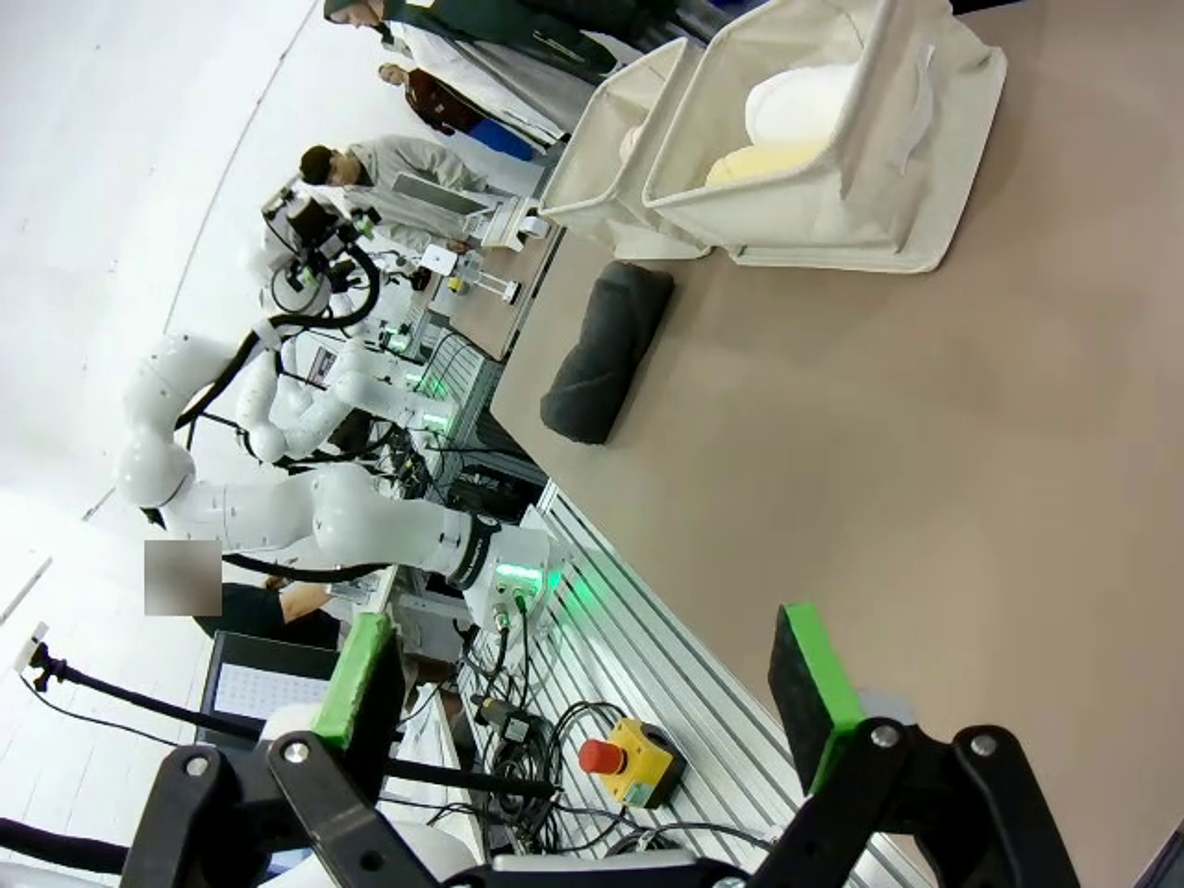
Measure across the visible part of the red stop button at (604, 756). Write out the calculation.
True size ≈ 4.9 cm
Opposite edges: (579, 756), (626, 756)
Size in pixels = 626 − 579 = 47 px
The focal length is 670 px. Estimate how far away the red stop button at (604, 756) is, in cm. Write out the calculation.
Distance = focal length × true size / size in pixels = 670 × 4.9 / 47 = 69.9 cm
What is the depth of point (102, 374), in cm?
414.0
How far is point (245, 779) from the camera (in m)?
0.090
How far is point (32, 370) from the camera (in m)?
3.861
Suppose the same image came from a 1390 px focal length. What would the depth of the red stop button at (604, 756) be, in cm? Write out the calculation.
Distance = focal length × true size / size in pixels = 1390 × 4.9 / 47 = 144.9 cm
